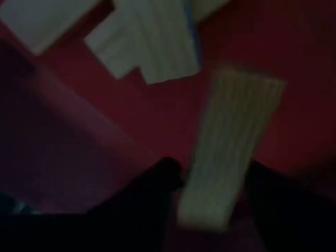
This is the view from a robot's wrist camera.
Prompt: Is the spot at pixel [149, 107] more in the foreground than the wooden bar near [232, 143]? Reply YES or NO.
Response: NO

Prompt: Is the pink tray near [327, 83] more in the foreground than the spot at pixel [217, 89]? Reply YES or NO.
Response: NO

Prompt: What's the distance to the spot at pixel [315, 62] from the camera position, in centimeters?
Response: 10.4 cm

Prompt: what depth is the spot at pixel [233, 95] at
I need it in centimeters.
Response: 8.6 cm

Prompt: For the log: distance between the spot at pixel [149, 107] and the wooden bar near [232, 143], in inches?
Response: 2.7 in

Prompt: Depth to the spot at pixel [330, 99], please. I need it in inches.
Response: 4.4 in

